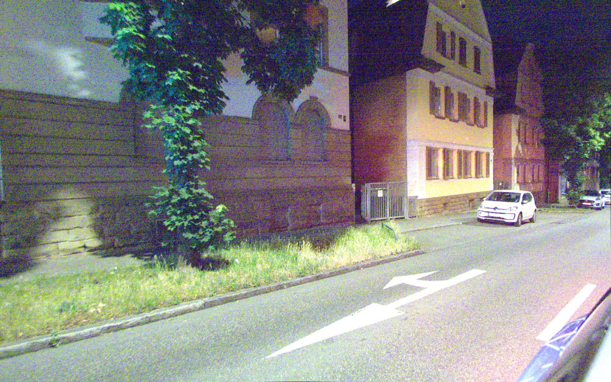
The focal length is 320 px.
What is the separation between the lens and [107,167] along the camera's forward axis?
21.5 ft

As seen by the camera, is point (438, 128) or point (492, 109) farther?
point (492, 109)

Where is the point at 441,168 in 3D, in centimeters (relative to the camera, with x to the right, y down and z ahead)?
(718, -91, 1618)

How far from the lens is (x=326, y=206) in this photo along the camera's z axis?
10595mm

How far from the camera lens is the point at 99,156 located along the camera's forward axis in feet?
21.2

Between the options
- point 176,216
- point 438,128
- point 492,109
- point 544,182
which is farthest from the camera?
point 544,182

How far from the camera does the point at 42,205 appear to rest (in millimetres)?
5842

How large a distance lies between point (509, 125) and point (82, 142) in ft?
86.0

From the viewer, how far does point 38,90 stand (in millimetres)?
5867

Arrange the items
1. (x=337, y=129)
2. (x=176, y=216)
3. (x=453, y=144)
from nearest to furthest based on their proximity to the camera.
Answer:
(x=176, y=216), (x=337, y=129), (x=453, y=144)

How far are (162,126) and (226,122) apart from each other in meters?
3.76

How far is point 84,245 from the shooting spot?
633 cm

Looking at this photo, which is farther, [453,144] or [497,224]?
[453,144]

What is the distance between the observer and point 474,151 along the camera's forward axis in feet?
61.7

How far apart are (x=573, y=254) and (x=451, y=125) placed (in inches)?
415

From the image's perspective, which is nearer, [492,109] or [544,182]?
[492,109]

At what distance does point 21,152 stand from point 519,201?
16404 mm

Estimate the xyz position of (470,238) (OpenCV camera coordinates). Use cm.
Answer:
(517, 150, 964)

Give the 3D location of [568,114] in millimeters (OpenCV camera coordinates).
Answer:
(19284, -5060, 22806)

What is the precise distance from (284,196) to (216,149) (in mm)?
2463

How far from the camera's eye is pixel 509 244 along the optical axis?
8703 millimetres

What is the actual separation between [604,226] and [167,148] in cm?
1666

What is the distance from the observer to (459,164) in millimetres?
17261
